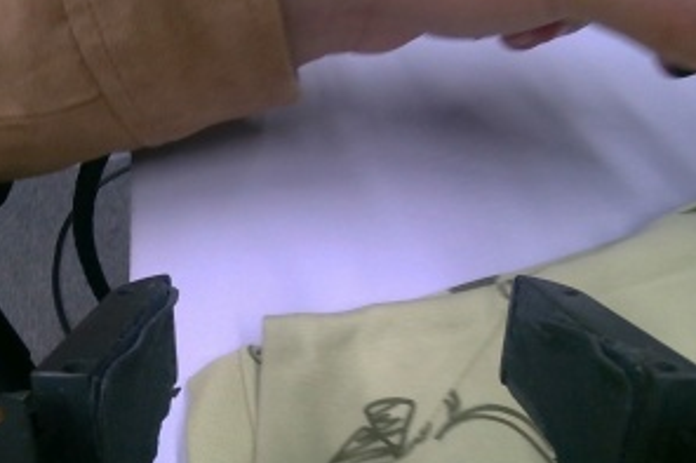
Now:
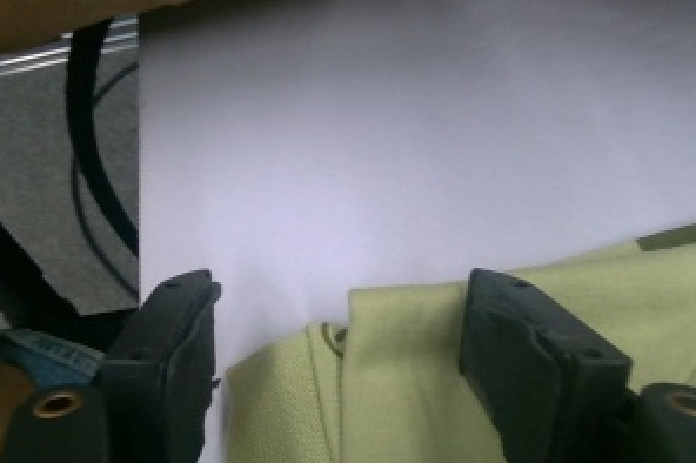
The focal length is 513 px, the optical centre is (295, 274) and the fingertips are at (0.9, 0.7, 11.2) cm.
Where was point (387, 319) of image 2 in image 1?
[293, 338]
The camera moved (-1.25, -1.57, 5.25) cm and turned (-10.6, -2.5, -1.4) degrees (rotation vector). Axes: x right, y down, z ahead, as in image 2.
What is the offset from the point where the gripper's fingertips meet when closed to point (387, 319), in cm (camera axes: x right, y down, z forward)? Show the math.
Match in image 1: (293, 338)
Lens distortion: small
Without the rotation = (293, 338) rotated by (10.6, 2.5, 1.4) degrees = (315, 243)
Disparity in y = 243 - 319 = -76 px
Pixels from centre = 243 - 274 = -31 px
Depth = (focal length × move down - pixels from centre × move ahead) / disparity = (513 × (-1.57) - (-31) × 5.25) / (-76) = (-805.41 - (-162.75)) / (-76) = -642.66 / (-76) = 8.5 cm
Right of the camera = (x - centre x) × depth / focal length = (387 - 295) × 8.5 / 513 = 1.5 cm
Down from the camera = (y - centre y) × depth / focal length = (319 - 274) × 8.5 / 513 = 0.7 cm
Offset = (right, down, depth) - fingertips = (1.5, 0.7, 8.5) - (0.9, 0.7, 11.2) = (0.6, 0.0, -2.7) cm
Between the fingers? maybe
